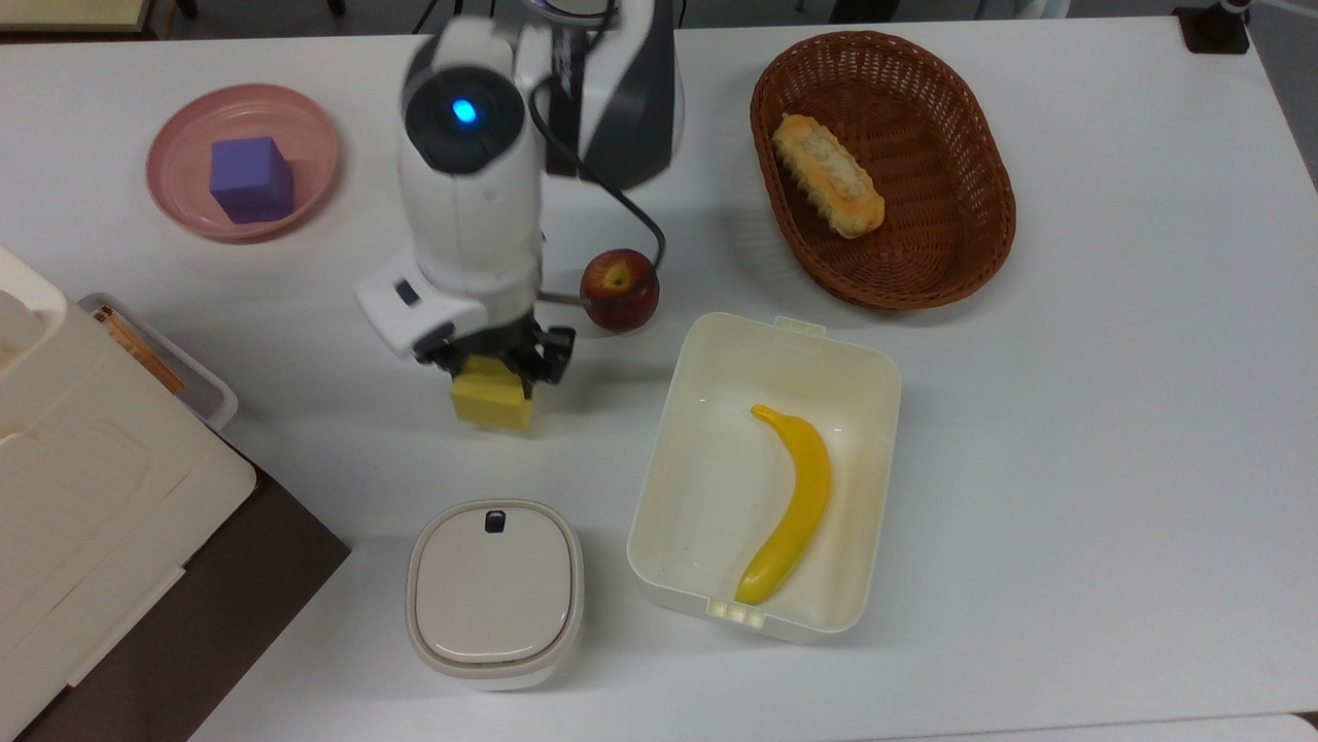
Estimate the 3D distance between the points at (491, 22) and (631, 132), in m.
0.118
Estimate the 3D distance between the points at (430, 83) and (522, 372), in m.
0.298
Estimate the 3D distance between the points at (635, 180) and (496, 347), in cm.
17.2
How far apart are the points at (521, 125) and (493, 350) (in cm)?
22.3
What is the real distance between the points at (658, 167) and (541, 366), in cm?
23.7
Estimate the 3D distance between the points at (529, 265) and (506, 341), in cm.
9.6
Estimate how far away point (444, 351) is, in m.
0.790
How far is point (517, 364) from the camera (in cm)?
76.0
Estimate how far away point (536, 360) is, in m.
0.797
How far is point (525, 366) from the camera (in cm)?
77.4
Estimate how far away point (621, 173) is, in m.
0.617
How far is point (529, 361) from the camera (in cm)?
78.3
